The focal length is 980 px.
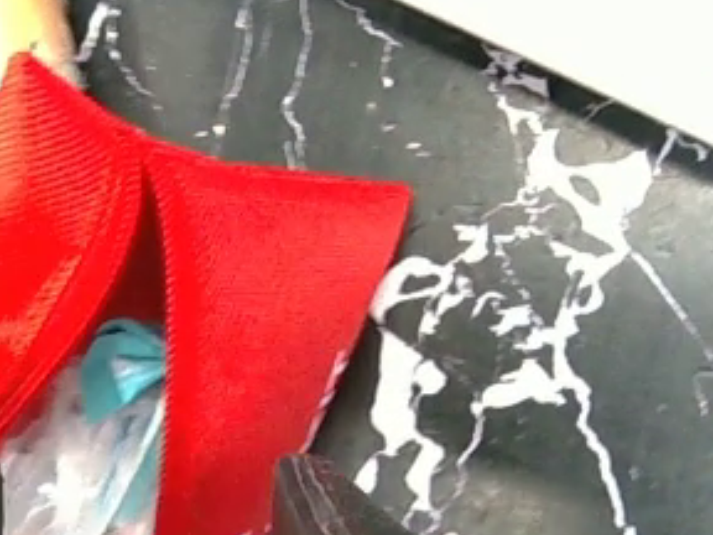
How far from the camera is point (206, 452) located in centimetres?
17.8

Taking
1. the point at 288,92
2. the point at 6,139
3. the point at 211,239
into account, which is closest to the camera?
the point at 6,139

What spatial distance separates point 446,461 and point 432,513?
15mm

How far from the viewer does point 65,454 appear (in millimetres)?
191

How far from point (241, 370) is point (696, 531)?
0.125m

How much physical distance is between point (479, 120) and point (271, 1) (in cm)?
6.5

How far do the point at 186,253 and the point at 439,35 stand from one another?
4.62 inches

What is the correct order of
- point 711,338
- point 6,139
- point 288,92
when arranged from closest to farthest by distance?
1. point 6,139
2. point 711,338
3. point 288,92

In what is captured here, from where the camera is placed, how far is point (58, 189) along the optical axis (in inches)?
5.63

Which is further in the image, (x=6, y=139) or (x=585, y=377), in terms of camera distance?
(x=585, y=377)

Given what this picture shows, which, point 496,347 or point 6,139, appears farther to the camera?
point 496,347

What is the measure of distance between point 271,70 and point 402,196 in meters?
0.051

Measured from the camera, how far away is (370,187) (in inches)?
9.57

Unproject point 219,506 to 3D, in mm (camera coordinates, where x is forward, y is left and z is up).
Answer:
(188, 27, -47)

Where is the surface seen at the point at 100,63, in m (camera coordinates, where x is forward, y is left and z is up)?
(0.281, 0.074, 0.059)

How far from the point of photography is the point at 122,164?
0.148 meters

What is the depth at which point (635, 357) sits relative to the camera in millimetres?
245

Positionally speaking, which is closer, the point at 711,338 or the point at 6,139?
the point at 6,139

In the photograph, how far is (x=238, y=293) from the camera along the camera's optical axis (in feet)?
0.592

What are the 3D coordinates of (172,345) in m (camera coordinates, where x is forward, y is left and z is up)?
(0.162, 0.031, -0.013)

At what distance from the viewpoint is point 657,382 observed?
244mm

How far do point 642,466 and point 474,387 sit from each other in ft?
0.143

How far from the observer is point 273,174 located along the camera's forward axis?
207mm
